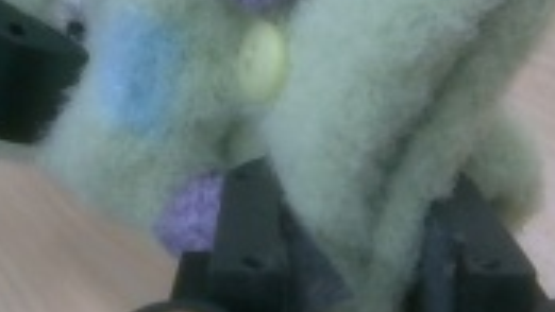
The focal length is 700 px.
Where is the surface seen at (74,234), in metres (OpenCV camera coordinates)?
(-0.053, 0.020, 0.180)

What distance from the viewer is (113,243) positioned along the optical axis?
0.17m

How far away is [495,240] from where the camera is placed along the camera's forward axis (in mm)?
76

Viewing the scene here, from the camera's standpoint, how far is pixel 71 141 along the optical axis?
0.12 meters

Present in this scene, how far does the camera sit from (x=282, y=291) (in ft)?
0.23

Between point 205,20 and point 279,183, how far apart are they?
31 mm

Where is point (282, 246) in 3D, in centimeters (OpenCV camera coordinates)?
(0.0, 1.0, 7.5)

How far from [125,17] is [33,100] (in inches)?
0.92

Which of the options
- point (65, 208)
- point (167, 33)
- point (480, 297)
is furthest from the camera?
point (65, 208)

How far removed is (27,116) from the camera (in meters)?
0.12

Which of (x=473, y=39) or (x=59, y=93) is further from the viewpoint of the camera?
(x=59, y=93)

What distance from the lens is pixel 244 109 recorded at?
0.11m

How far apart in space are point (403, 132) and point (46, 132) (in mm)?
73

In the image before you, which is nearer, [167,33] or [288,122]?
[288,122]

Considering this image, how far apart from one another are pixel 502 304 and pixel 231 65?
5.5 centimetres

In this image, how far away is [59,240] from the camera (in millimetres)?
181

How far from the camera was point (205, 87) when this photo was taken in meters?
0.11

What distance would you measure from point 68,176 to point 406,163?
6.7cm

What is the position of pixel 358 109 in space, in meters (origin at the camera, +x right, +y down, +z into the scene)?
(0.009, -0.005, 0.081)

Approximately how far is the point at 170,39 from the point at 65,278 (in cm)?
8.9

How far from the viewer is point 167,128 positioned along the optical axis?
11.4 centimetres

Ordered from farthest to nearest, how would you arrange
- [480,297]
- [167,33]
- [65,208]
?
1. [65,208]
2. [167,33]
3. [480,297]
